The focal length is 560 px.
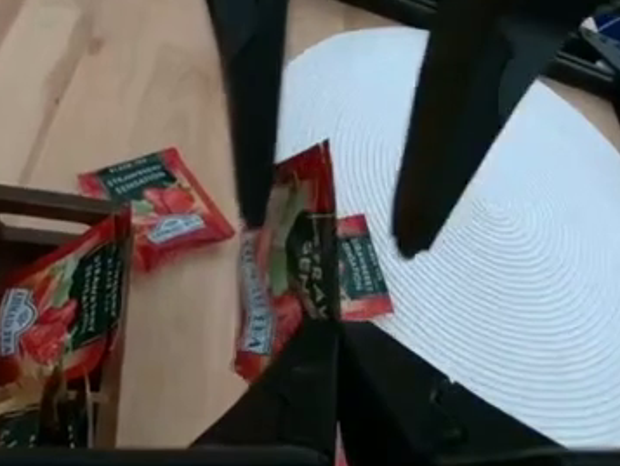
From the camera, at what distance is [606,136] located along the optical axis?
54.5cm

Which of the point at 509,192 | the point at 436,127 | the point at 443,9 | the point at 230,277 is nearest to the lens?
the point at 436,127

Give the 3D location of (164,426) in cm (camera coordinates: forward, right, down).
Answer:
(26.1, -6.9, 9.2)

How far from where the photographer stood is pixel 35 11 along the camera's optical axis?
36.7 cm

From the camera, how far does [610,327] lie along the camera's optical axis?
1.329ft

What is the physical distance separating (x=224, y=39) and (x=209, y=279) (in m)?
0.217

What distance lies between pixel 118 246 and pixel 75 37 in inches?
8.36

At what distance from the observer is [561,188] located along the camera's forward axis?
47.2 centimetres

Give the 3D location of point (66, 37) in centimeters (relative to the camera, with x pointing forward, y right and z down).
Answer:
(36.5, -16.3, -13.1)

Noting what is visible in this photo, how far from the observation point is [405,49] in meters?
0.496

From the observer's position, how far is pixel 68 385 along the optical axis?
0.625 feet

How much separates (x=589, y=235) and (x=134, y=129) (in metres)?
0.352

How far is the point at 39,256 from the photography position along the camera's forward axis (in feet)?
0.836

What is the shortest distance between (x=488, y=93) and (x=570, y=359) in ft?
1.031

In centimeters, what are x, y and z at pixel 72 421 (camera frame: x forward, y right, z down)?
(18.1, -7.9, 6.3)

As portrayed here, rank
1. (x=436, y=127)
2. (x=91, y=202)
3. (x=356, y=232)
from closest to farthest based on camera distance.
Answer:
(x=436, y=127), (x=91, y=202), (x=356, y=232)

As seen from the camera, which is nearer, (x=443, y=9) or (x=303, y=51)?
(x=443, y=9)

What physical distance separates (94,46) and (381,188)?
0.219m

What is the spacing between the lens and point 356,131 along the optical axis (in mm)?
417

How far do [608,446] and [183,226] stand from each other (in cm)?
29.0

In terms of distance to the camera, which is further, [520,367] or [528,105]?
[528,105]

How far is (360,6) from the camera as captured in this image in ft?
1.667

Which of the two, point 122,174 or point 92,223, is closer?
point 92,223
